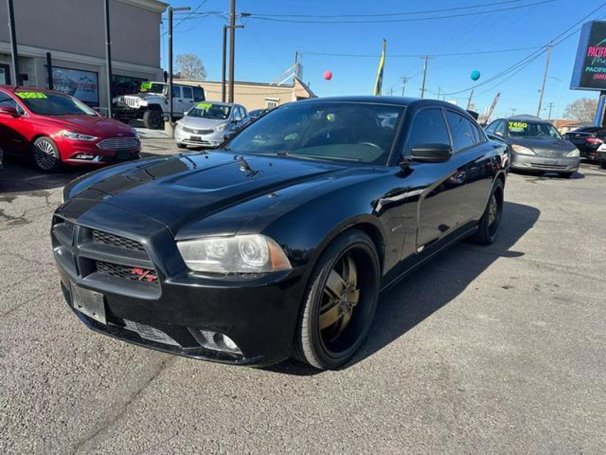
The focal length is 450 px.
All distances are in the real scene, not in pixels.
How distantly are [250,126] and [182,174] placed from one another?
1.43 m

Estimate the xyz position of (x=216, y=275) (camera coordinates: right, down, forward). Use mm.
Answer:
(-391, 215, 2018)

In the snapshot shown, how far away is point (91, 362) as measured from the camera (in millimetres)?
2527

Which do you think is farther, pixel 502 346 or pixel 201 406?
pixel 502 346

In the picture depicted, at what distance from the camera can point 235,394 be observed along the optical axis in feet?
7.55

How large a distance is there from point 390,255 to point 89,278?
177 centimetres

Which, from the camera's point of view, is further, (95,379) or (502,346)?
(502,346)

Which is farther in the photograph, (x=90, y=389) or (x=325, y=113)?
(x=325, y=113)

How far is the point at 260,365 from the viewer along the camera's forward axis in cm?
217

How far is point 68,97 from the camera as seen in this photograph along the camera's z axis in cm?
912

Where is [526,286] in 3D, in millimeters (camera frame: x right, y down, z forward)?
(2044, 536, 4102)

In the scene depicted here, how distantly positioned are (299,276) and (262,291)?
21 centimetres

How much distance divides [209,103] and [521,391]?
1368 cm

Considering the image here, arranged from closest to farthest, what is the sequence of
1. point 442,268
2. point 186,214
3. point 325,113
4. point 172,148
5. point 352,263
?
point 186,214, point 352,263, point 325,113, point 442,268, point 172,148

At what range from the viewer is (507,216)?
7.11 meters

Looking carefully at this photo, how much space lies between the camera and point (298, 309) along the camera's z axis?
2176 millimetres

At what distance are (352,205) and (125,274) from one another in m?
1.23

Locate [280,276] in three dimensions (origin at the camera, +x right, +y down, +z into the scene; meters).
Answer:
(-0.10, 0.22, 2.05)

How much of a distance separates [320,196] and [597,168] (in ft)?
56.9

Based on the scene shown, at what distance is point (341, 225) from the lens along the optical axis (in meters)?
2.37

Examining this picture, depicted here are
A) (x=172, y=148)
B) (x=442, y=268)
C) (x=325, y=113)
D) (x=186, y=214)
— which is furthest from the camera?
(x=172, y=148)

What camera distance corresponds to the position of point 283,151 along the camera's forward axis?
3436mm

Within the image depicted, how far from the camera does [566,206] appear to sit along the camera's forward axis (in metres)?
8.23
